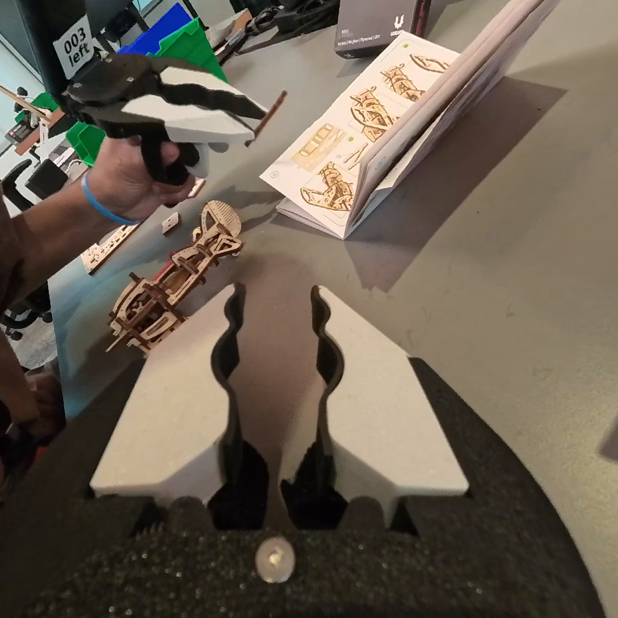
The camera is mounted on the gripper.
Q1. Could you estimate how far pixel x=527, y=9 is from the camera (centimeters)? Just the number.
A1. 17.1

Q2. Quick check: how far is pixel x=4, y=121 from pixel x=527, y=9 (centimeters)? Just the number.
A2. 555.3

Q3. Report the depth value at pixel x=4, y=121. (Unit: centimeters) Just the number.
A3. 379.8

Q4. Where along the depth axis is pixel x=218, y=81, counting from the camera (centimeters)? Just the number.
A4. 27.2

Q5. Camera-to-pixel x=99, y=472 range (centimeters)? Just the number.
A5. 6.1

Q6. Which lies at the greater depth: pixel x=12, y=18 or pixel x=395, y=382?
A6. pixel x=12, y=18

